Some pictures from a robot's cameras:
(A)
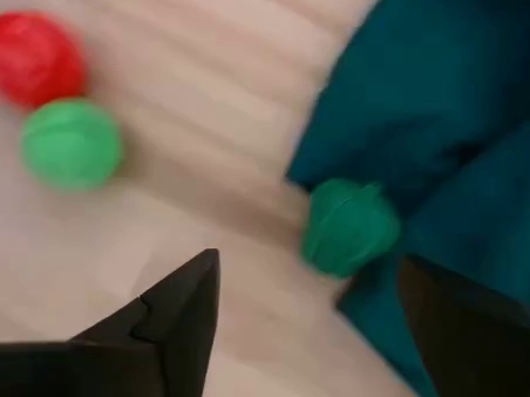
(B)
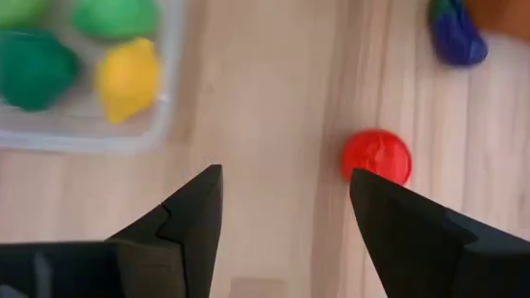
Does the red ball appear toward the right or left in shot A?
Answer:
Left
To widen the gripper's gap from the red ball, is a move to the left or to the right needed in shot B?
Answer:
Left
